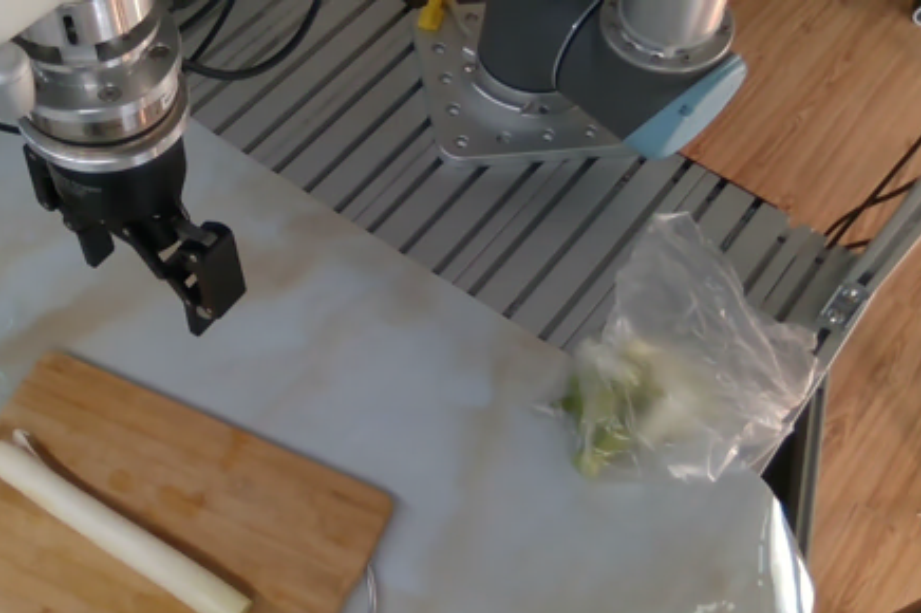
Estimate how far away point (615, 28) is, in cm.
84.1
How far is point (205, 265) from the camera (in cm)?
54.6
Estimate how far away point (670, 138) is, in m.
0.87
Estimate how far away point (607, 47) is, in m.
0.85
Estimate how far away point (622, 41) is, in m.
0.84
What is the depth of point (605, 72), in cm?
87.5
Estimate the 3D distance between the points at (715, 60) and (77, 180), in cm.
58.3
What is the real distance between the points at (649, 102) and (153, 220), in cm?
51.9
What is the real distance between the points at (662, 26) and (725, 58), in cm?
8.0
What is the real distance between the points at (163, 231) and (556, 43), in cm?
52.4
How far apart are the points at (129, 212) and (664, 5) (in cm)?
49.9
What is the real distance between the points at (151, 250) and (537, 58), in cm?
53.1
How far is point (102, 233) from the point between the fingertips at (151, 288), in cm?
4.8
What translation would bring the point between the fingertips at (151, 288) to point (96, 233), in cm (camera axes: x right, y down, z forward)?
-3.4, -3.5, -0.9
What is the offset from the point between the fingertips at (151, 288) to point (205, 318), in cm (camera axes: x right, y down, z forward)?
4.2, 2.2, -4.0
